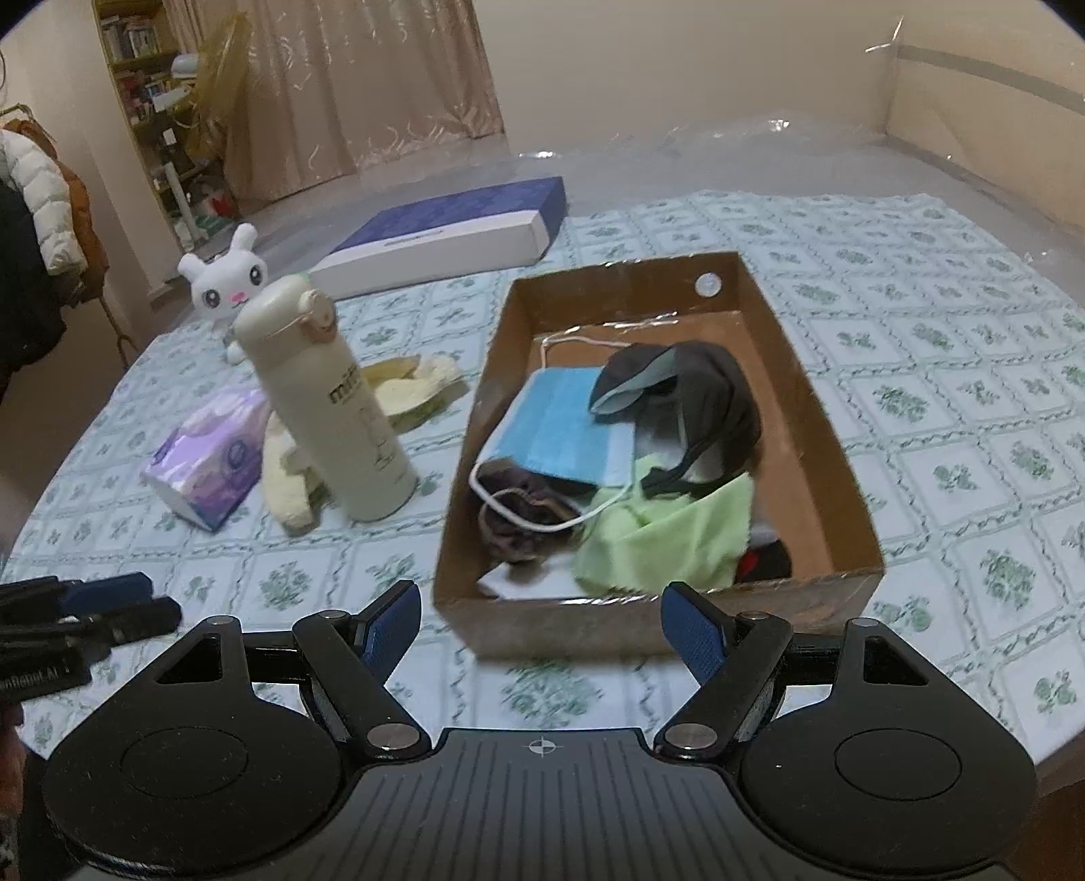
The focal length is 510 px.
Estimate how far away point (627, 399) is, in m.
0.342
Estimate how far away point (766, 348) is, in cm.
37.6
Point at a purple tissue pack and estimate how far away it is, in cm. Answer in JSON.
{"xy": [209, 460], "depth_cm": 38.4}
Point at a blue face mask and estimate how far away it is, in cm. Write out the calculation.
Position in the image: (563, 433)
Opposite edges: (509, 407), (635, 436)
Size in pixels = √((635 − 509)² + (436 − 407)²) = 129 px
Real size ≈ 9.4 cm
Distance = focal length × real size / size in pixels = 510 × 9.4 / 129 = 37.2 cm
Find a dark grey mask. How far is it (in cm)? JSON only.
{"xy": [705, 386], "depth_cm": 26.2}
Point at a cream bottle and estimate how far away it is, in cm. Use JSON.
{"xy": [338, 400], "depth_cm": 30.7}
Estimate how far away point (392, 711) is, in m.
0.065
